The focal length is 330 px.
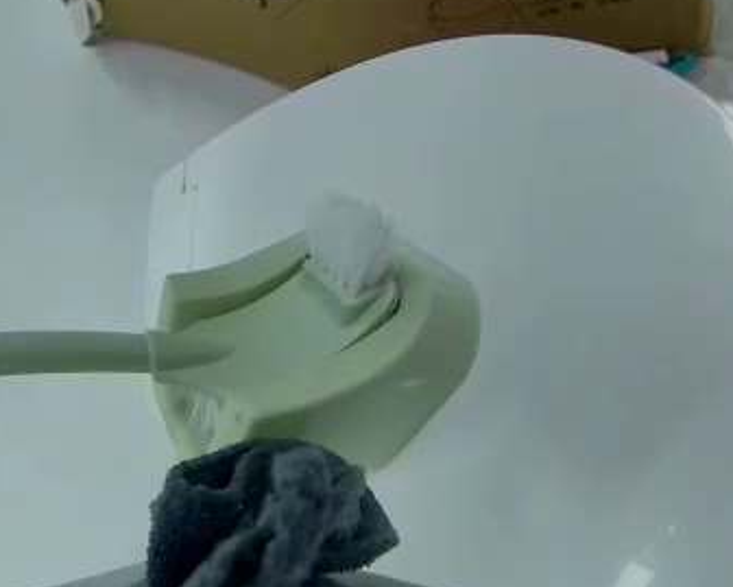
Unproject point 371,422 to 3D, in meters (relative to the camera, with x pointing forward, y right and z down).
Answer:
(0.136, 0.004, 0.053)

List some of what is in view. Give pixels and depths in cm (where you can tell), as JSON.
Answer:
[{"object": "white tuft", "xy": [350, 241], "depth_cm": 12.7}, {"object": "dark blue cloth", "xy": [258, 526]}]

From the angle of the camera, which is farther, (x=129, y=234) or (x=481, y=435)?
(x=129, y=234)

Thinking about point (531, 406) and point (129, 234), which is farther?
point (129, 234)

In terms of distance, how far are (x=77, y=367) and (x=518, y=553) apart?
202 millimetres

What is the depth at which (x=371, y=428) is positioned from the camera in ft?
0.46

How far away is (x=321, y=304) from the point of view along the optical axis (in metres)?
0.14

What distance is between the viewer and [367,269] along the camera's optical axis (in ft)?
0.41

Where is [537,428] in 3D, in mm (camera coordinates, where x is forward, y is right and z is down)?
(138, 77, 52)

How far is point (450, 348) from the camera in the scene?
14.1cm

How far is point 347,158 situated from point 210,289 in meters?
0.13

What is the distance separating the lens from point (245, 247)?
0.30 metres

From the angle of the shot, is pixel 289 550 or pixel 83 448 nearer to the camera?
pixel 289 550

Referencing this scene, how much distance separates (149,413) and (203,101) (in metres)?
0.70

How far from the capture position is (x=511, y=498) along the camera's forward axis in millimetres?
137

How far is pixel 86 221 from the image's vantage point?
48.1 cm

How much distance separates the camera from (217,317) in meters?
0.14

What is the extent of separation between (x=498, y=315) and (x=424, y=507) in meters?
0.10
